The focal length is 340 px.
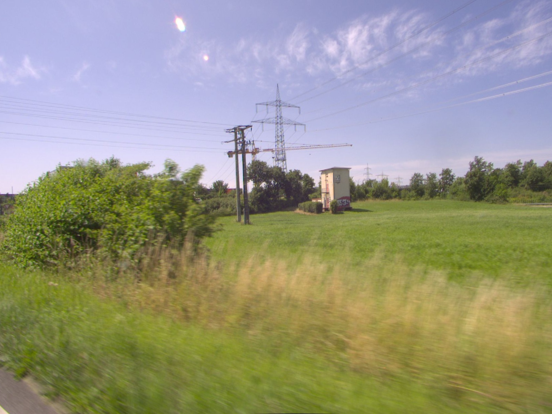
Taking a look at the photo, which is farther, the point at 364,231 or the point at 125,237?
the point at 364,231

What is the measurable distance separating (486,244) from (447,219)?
2277 centimetres

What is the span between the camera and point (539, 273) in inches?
464

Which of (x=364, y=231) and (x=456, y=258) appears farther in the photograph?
(x=364, y=231)

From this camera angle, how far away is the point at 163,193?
25.1 feet

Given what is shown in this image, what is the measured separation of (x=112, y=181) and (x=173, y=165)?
4451mm

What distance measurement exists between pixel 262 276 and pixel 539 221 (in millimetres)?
31398

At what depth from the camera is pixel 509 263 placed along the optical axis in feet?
47.6

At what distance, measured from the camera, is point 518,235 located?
2347cm

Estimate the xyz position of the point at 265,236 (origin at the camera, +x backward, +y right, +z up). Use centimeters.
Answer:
(-2724, -85, -226)

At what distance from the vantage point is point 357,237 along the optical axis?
24.6 m

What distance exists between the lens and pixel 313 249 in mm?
19245

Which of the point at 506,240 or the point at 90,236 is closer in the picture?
the point at 90,236

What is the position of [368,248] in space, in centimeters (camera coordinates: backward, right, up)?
(-1877, 521, -227)

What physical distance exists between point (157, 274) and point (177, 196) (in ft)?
6.08

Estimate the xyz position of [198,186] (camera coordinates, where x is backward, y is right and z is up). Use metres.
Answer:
(-7.68, -1.72, 0.43)

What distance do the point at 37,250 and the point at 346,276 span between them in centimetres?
996

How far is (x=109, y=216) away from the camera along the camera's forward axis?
8167 mm

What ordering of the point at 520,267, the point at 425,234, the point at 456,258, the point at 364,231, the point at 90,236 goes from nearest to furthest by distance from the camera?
the point at 90,236 < the point at 520,267 < the point at 456,258 < the point at 425,234 < the point at 364,231

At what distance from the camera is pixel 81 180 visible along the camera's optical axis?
9.79 meters

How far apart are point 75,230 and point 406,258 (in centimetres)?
1333

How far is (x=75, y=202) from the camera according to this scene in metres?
8.45

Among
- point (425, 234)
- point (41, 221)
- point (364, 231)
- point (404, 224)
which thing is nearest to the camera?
point (41, 221)
